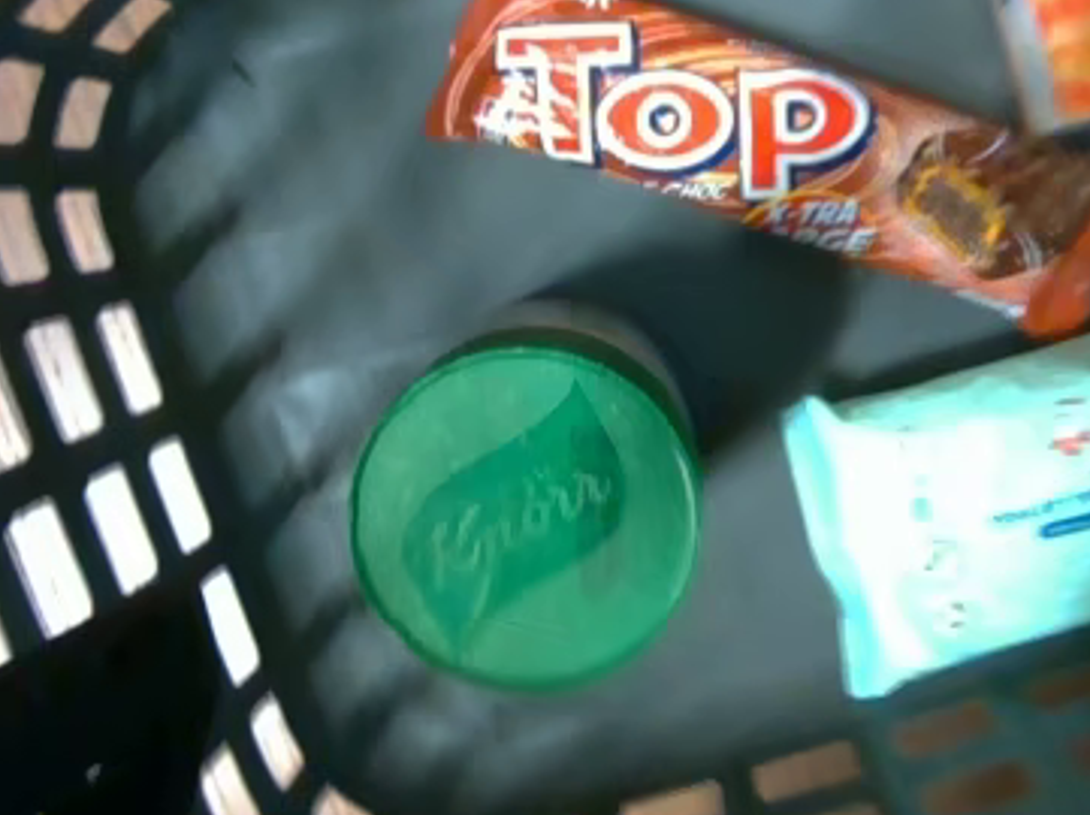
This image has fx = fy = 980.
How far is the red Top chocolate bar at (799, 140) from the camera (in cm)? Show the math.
Real size ≈ 4.2 cm
Opposite edges: (770, 230), (823, 67)
Size in the image = √((823 - 770)² + (230 - 67)²) = 171 px
Depth = focal length · real size / size in the image = 980 · 4.2 / 171 = 24.1 cm
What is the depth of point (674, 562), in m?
0.175
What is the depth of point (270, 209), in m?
0.254
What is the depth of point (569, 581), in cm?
17.5
